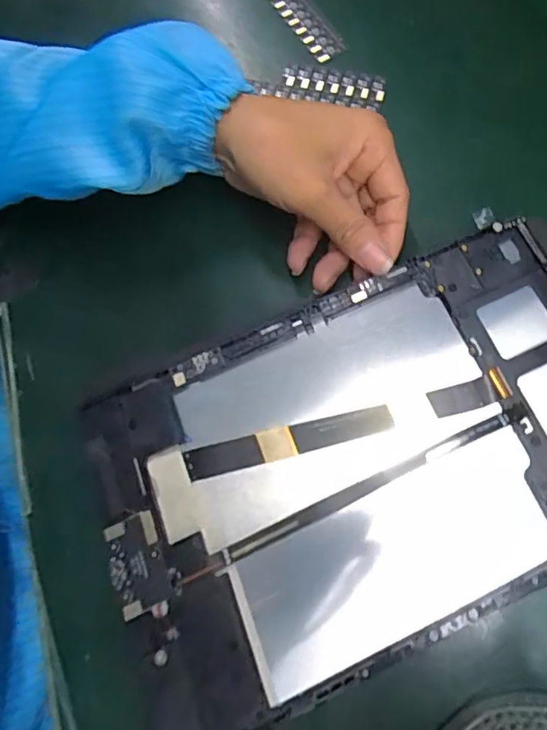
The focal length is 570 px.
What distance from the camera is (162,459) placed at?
0.280 metres

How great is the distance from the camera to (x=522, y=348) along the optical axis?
260mm

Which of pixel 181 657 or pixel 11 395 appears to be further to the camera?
pixel 11 395

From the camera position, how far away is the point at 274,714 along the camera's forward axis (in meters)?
0.250

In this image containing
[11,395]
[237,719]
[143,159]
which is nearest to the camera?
[237,719]

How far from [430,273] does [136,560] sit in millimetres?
183

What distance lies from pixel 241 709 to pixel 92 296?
0.692 feet

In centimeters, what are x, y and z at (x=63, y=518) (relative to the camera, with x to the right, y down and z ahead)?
(-9.5, 6.6, 30.2)

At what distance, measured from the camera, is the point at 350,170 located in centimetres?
27.5

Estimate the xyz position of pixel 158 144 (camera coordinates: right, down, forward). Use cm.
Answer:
(-5.8, -11.2, 28.0)

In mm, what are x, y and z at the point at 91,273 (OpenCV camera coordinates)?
(-104, -57, 343)

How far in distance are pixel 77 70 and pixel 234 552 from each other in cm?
23.2

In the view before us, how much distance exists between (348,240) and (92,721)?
0.771ft

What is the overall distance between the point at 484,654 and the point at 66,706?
0.180 metres

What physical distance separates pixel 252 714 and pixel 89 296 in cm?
21.6

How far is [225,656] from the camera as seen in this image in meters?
0.256

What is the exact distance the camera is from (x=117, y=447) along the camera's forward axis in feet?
0.925

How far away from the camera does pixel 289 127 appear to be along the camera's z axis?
10.08 inches

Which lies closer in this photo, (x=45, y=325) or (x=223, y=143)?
(x=223, y=143)

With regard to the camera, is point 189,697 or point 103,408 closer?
point 189,697

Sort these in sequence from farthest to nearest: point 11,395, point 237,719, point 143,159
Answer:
point 11,395
point 143,159
point 237,719

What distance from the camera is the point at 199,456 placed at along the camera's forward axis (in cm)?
27.6

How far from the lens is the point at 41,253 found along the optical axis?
0.352 m
